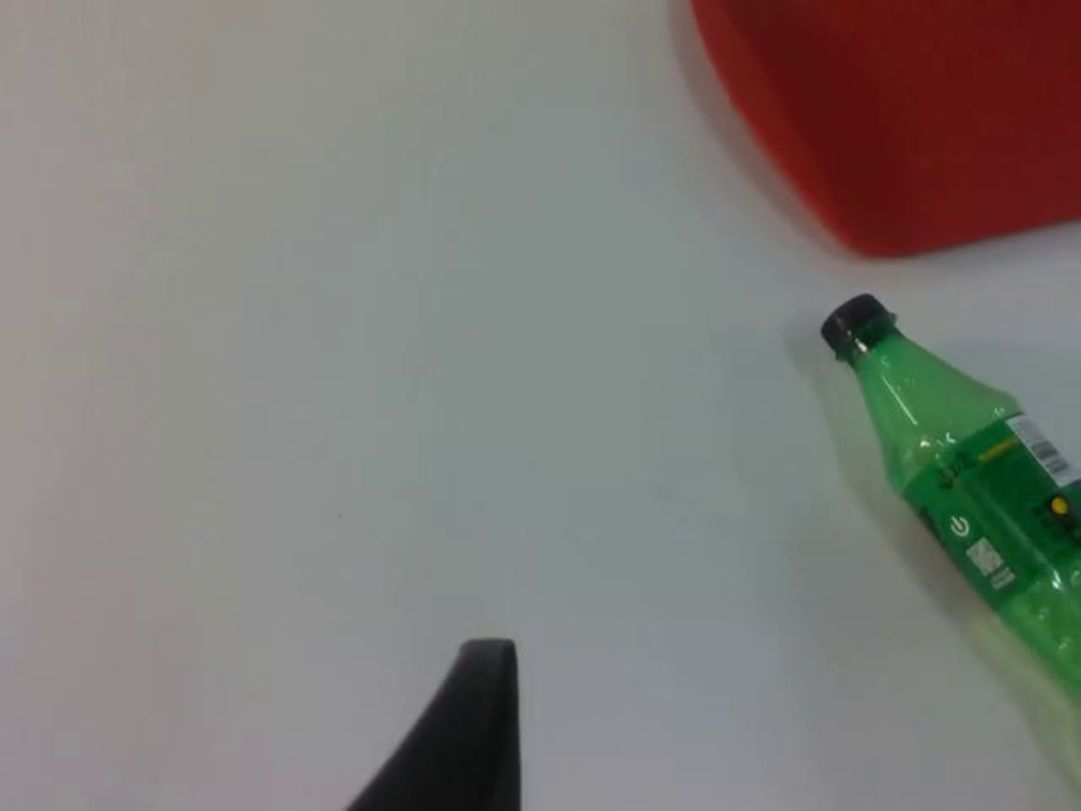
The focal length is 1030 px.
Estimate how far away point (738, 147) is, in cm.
56.9
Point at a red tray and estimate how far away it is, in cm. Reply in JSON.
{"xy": [921, 119], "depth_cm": 58.3}
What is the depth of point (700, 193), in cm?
55.1
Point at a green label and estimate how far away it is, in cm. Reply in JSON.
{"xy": [1000, 497], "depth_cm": 40.7}
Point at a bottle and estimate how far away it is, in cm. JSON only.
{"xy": [970, 463], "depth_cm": 41.4}
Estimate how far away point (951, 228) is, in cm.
54.1
